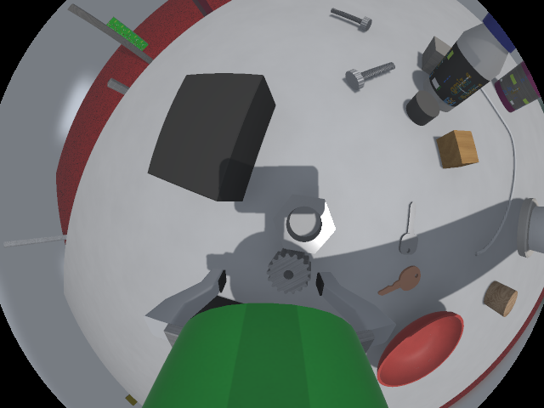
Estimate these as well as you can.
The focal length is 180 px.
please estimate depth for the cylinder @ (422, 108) Roughly 97 mm from the viewpoint.
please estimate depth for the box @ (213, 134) Roughly 107 mm from the viewpoint.
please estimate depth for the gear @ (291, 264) Roughly 122 mm from the viewpoint.
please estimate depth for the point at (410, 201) Roughly 121 mm from the viewpoint.
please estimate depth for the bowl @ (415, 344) Roughly 110 mm from the viewpoint.
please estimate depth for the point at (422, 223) Roughly 118 mm from the viewpoint.
